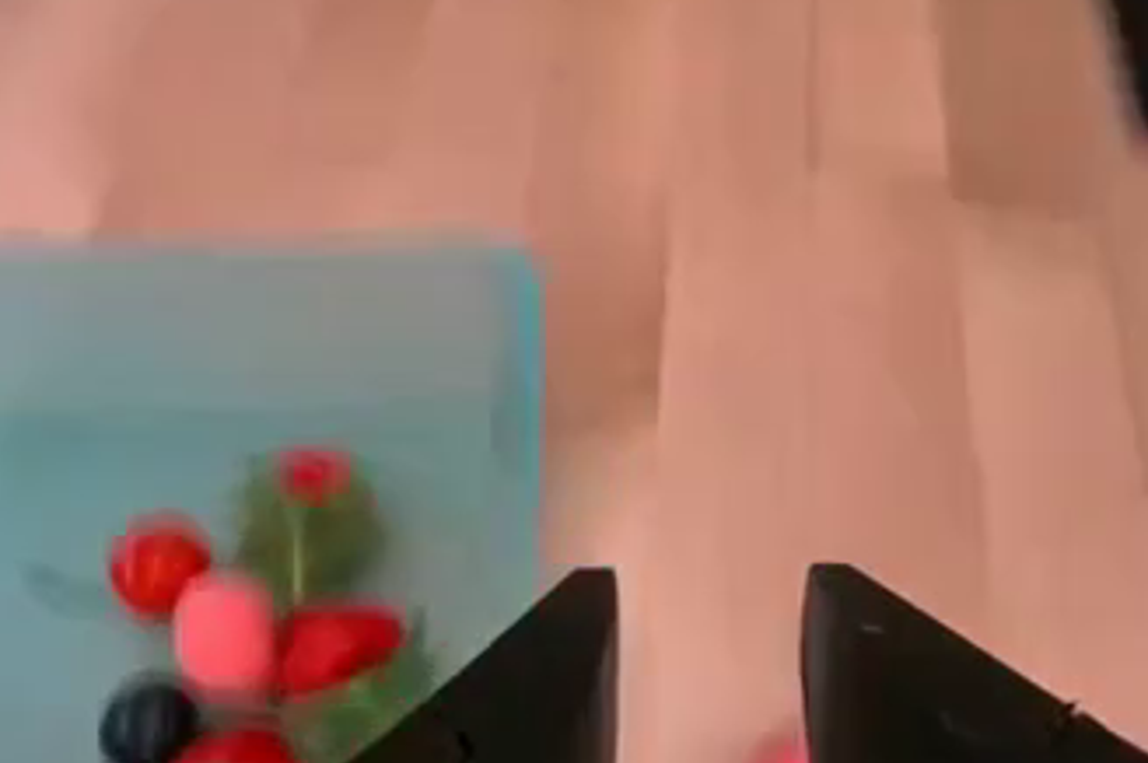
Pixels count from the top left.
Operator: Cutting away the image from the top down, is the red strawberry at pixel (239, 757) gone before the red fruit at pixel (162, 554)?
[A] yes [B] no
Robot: [B] no
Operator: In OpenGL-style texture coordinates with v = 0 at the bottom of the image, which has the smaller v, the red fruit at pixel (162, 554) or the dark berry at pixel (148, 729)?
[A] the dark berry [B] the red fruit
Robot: [A] the dark berry
